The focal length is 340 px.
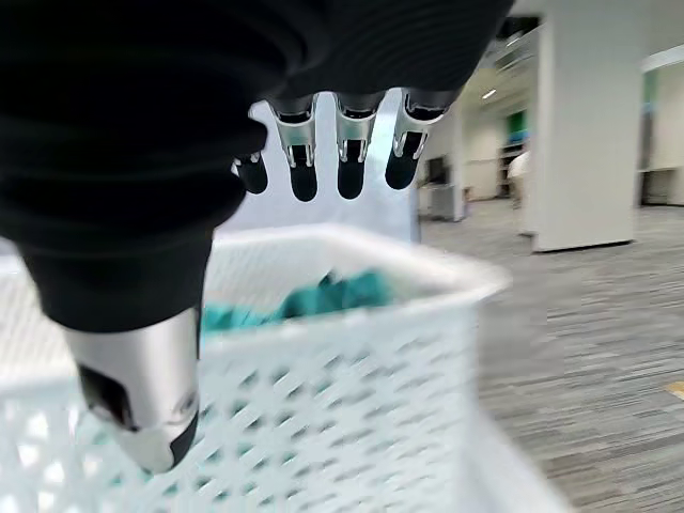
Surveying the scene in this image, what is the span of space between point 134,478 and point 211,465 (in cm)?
3.2

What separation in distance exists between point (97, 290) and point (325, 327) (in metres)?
0.113

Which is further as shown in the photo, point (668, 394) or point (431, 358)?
point (668, 394)

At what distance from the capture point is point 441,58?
0.250 ft

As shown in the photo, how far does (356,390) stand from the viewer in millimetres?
170

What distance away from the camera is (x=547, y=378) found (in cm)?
138.5

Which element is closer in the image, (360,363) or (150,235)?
(150,235)

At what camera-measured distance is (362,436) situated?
0.176m

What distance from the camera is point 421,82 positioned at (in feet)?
0.274

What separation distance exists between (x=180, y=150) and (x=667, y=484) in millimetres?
1415

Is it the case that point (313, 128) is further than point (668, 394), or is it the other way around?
point (668, 394)

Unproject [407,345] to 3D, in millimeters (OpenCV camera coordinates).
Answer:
(42, 38, 175)

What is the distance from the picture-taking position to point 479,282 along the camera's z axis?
194 millimetres

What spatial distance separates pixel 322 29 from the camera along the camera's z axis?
6.2 cm

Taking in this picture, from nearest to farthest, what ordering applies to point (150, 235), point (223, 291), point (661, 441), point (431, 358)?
1. point (150, 235)
2. point (431, 358)
3. point (223, 291)
4. point (661, 441)

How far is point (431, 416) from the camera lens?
0.187 meters

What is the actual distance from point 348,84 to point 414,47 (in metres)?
0.016

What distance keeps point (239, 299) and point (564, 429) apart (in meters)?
1.274

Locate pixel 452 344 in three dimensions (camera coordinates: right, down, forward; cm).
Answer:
(6.9, 3.9, 18.4)

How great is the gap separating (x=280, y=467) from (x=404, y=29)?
178 mm

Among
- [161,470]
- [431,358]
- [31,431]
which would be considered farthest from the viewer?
[431,358]

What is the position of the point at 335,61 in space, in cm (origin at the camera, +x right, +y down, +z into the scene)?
(0.2, -4.5, 7.1)

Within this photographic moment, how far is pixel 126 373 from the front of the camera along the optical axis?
6.5 centimetres
